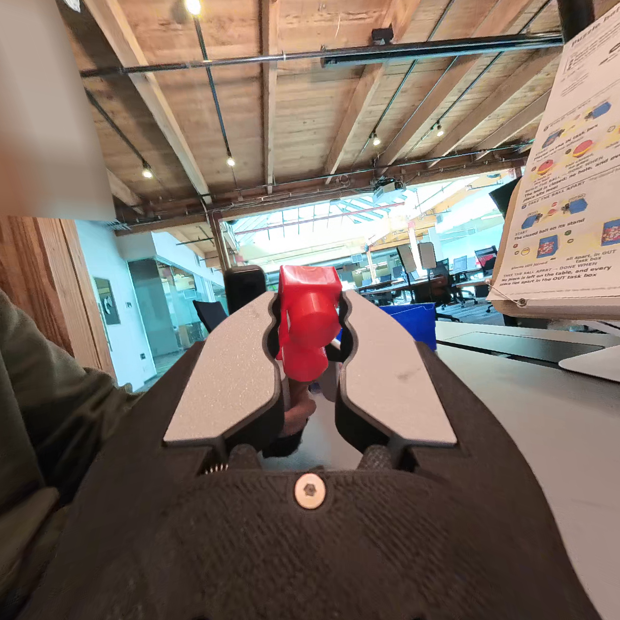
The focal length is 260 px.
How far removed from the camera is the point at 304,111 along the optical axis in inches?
143.94

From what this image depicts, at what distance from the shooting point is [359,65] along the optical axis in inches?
122.60

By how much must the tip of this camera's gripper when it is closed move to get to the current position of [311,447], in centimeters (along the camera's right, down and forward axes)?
(0.1, 16.8, 15.8)

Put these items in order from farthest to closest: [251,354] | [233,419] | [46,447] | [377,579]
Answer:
[46,447] > [251,354] > [233,419] > [377,579]

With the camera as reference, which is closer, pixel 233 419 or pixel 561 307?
pixel 233 419

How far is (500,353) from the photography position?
471 mm

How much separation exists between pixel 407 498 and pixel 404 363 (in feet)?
0.136

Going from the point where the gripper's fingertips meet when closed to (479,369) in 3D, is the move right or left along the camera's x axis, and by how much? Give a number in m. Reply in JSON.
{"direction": "right", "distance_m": 0.271}

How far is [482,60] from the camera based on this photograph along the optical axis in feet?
11.350

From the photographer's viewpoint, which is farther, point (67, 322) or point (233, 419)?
point (67, 322)

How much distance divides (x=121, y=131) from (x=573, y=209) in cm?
454.2

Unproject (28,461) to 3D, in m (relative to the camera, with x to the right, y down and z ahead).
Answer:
(-0.311, 0.168, 0.288)

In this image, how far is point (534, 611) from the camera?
0.037 metres

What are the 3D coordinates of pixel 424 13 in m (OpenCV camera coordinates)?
(1.168, -3.037, 2.661)

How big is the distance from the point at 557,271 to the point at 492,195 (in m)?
1.818

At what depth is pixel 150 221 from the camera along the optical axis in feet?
16.286

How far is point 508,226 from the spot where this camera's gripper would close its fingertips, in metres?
0.414

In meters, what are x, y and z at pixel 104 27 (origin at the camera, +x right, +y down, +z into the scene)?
(-1.522, -2.095, 1.930)

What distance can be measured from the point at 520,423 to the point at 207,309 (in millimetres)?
1429

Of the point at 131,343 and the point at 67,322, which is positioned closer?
the point at 67,322

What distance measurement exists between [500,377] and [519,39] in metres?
4.250

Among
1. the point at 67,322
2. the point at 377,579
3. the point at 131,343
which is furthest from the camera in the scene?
the point at 131,343

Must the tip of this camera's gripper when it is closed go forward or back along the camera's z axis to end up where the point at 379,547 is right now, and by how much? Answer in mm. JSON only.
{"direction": "back", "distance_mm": 101}

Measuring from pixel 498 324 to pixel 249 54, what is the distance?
4.260 metres

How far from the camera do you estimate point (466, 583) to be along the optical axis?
0.130 feet

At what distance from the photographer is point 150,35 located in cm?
230.2

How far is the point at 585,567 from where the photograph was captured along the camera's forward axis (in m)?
0.137
